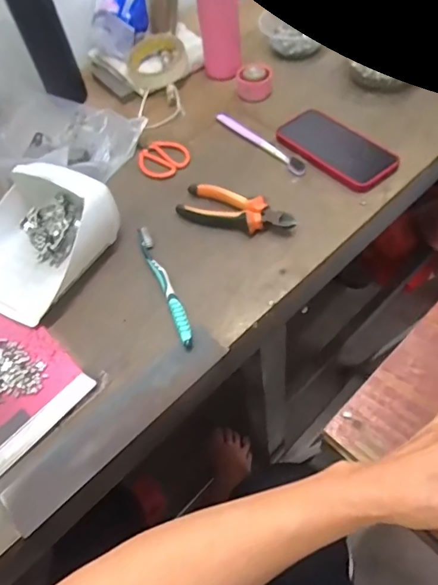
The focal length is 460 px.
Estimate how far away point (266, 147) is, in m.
0.66
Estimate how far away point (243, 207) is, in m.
0.56
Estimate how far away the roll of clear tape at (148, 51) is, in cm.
75.9
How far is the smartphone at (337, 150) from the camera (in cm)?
63.1
